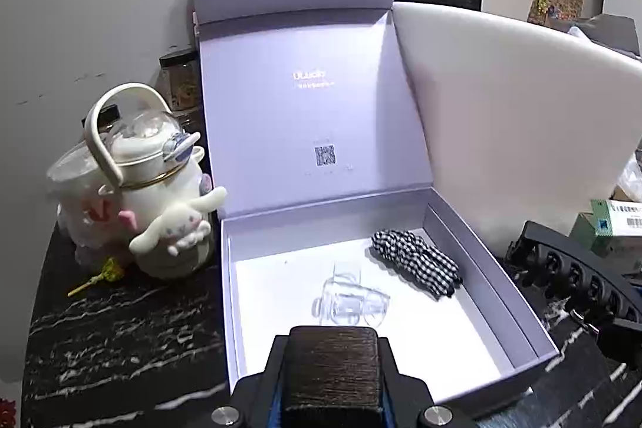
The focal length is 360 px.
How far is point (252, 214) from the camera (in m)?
0.340
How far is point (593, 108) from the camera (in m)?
0.240
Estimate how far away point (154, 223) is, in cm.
28.4
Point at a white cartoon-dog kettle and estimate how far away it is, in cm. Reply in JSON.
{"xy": [163, 196], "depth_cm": 28.6}
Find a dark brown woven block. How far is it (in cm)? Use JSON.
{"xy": [330, 420], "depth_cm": 8.5}
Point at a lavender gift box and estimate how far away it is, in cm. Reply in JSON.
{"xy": [317, 145], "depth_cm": 34.6}
